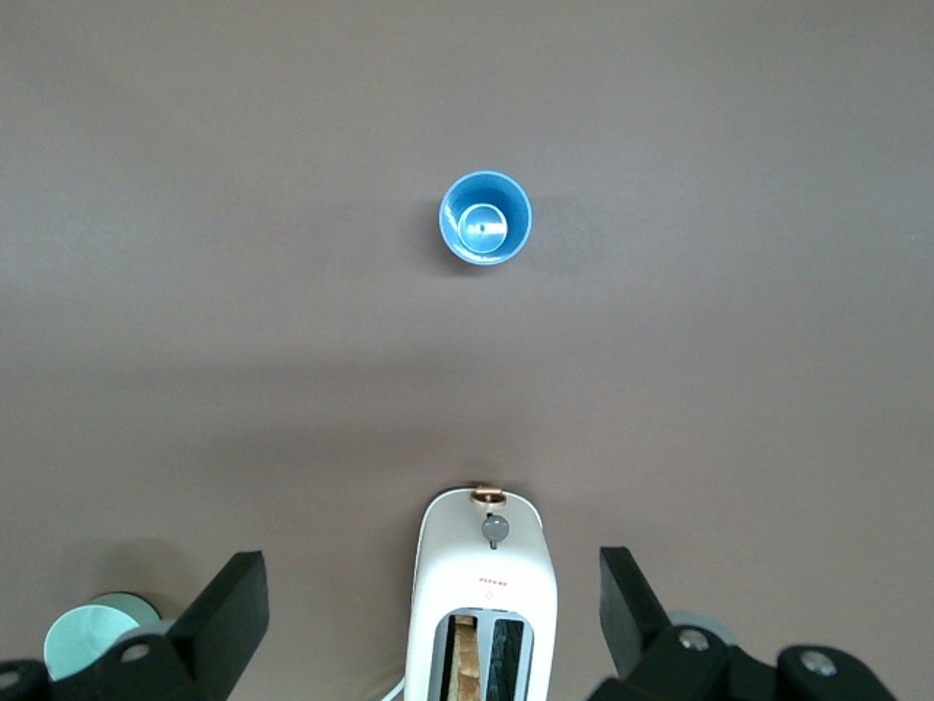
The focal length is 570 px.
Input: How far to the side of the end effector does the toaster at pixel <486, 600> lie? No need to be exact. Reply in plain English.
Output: The TCP must translate sideways to align with the toaster at pixel <486, 600>, by 3cm to the right.
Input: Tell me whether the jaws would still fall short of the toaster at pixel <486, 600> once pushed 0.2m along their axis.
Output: Yes.
